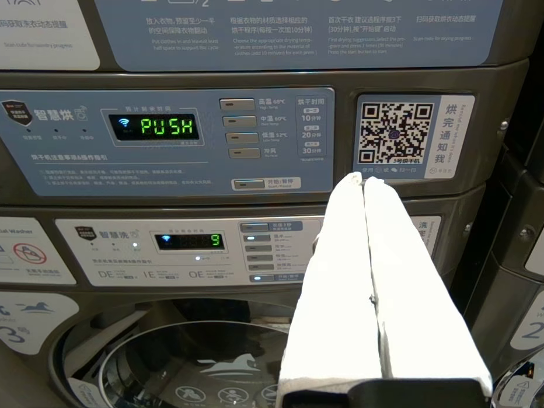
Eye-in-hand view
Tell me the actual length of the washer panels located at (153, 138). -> 28.9 centimeters.
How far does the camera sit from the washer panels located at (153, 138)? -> 32.6 centimeters.
